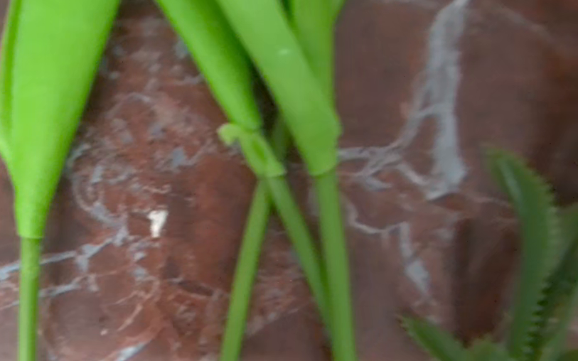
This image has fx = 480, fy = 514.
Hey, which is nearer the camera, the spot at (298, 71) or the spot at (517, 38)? spot at (298, 71)
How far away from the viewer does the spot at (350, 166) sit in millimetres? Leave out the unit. 128
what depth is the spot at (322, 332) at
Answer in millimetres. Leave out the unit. 127
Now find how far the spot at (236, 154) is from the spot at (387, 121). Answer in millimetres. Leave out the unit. 37
